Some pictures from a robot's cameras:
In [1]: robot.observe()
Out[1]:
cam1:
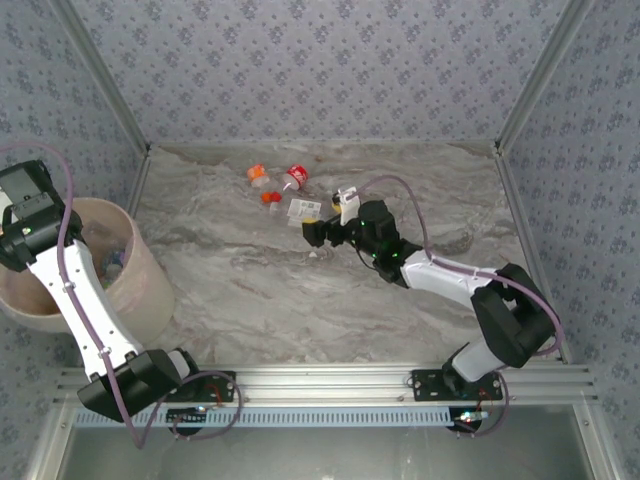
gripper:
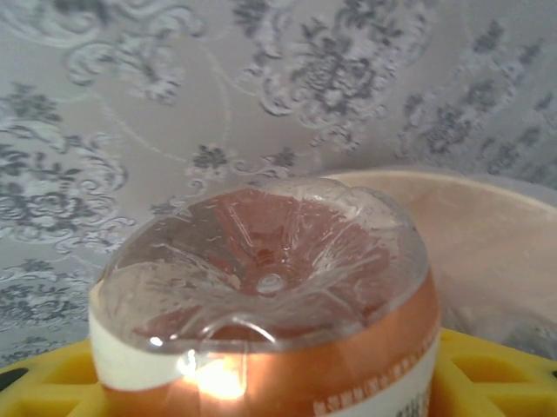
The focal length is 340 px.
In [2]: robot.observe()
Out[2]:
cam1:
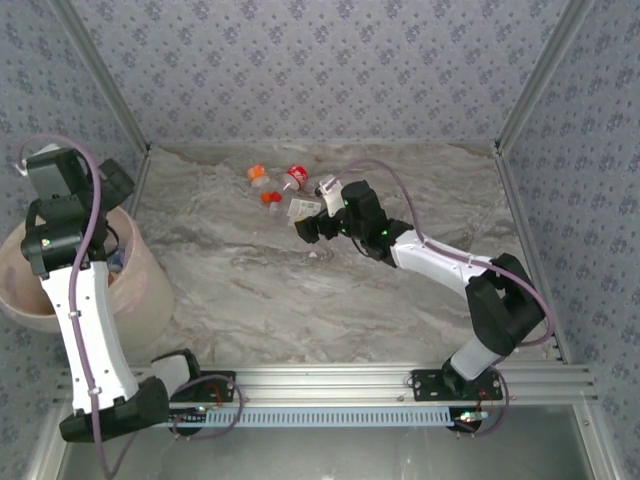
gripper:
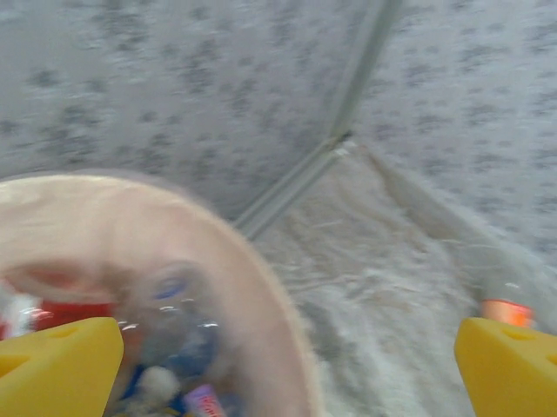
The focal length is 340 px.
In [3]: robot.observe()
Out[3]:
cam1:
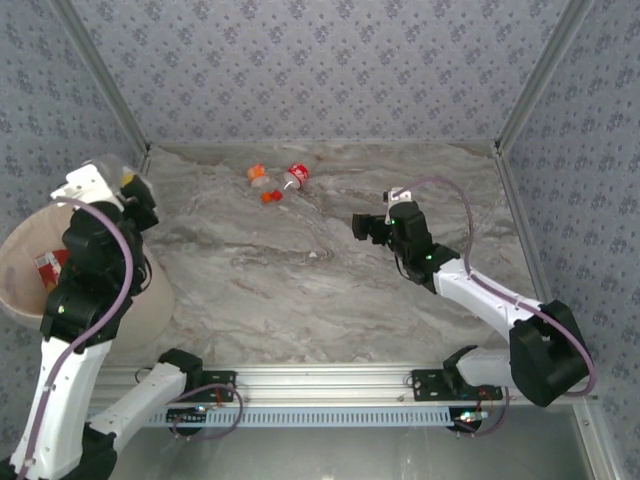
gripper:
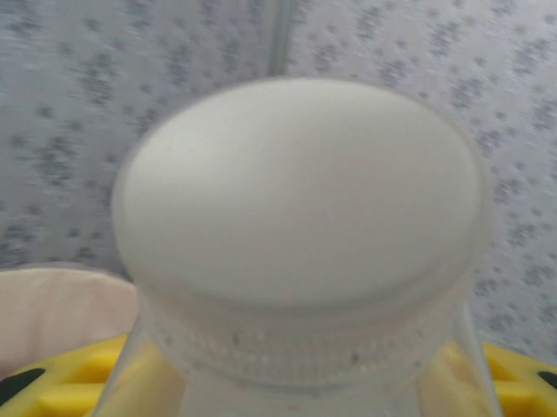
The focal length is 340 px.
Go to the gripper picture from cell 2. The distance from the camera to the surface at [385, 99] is 24.2 inches.
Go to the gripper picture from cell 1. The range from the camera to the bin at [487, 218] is 5.9 inches.
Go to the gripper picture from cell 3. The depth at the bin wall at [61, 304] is 11.3 inches.
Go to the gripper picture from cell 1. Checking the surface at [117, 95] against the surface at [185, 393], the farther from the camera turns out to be the surface at [117, 95].
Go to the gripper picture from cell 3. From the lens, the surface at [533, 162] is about 20.5 inches away.
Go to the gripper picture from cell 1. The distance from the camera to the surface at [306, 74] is 4.4 inches.
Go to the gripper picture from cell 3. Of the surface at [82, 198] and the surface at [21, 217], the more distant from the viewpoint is the surface at [82, 198].
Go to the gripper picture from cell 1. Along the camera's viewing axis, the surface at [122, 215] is 5.4 inches out.
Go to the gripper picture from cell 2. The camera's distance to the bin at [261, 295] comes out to 8.0 inches.
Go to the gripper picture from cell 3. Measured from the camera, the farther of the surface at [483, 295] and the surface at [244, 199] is the surface at [483, 295].
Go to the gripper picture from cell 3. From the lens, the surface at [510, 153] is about 20.8 inches away.
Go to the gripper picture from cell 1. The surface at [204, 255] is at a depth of 3.3 inches.
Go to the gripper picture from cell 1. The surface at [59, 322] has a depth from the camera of 7.6 inches.
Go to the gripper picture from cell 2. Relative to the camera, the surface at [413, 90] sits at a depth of 22.4 inches.
